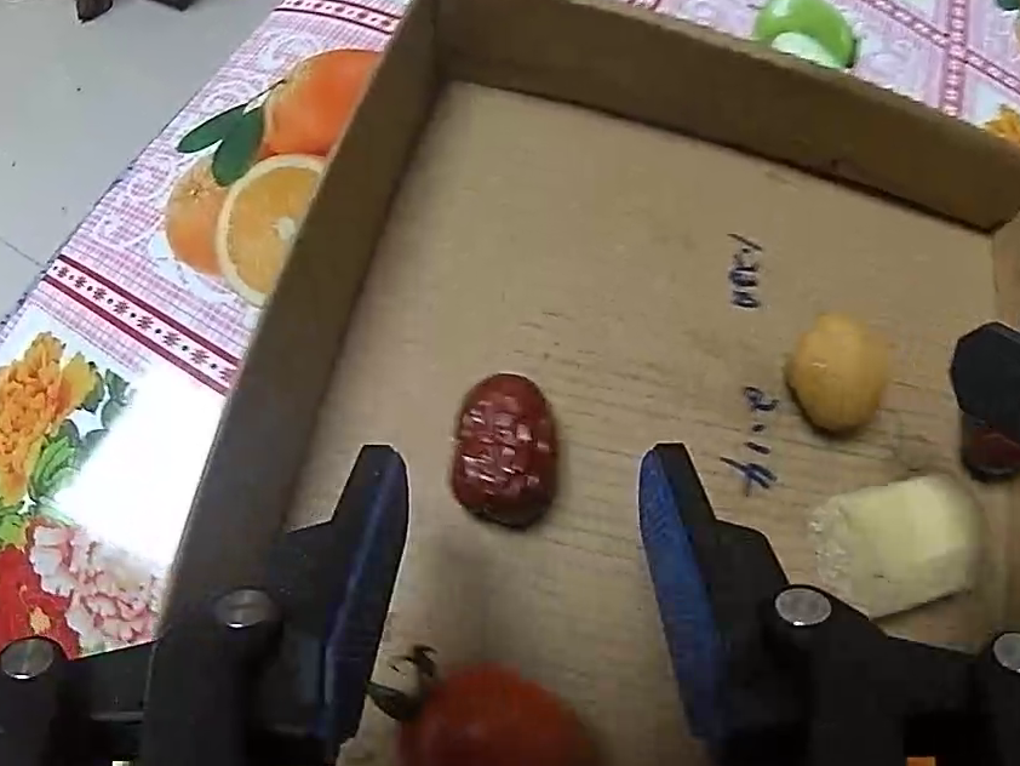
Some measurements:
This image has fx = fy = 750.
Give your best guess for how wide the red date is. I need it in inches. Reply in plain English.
That'd be about 0.9 in.
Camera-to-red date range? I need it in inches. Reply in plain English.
Roughly 5.9 in from the viewpoint.
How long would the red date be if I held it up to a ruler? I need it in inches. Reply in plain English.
Estimated 1.3 in.
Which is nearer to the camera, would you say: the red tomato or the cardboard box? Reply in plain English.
The red tomato, it seems.
